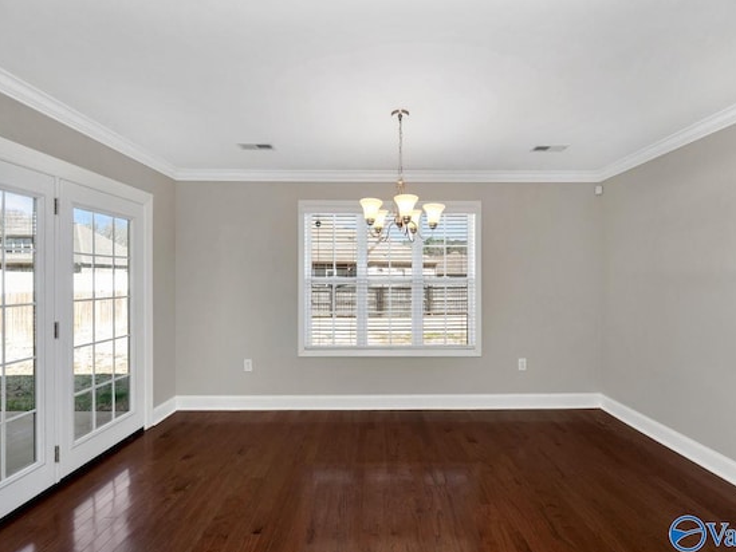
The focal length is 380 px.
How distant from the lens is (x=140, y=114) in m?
2.75

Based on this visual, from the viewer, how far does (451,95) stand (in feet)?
7.89

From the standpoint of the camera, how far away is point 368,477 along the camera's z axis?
2.68m

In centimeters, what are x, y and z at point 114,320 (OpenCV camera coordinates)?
(-212, 38, 327)

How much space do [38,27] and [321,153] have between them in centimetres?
201

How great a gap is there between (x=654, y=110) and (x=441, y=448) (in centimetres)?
297

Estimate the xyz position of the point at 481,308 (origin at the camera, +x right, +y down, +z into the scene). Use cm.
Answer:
(123, 35, 407)

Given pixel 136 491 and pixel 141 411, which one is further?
pixel 141 411

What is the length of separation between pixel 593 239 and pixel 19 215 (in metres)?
4.86

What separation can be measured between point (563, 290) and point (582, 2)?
9.98ft

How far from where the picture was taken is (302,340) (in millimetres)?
4076

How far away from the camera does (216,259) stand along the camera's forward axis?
411cm

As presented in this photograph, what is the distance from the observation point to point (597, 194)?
4033 millimetres

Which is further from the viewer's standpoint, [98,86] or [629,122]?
[629,122]

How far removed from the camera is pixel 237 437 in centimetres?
340

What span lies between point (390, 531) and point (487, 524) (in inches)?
22.0

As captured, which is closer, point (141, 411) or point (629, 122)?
point (629, 122)

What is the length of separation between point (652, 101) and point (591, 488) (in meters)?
2.59

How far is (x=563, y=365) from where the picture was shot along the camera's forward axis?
4.03 meters

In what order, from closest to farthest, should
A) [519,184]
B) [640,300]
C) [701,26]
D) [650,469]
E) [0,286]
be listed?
[701,26], [0,286], [650,469], [640,300], [519,184]

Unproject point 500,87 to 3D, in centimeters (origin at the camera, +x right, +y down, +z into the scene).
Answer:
(81, -115, 231)

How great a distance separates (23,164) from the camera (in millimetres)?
2376

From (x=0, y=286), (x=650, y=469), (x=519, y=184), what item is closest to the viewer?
(x=0, y=286)
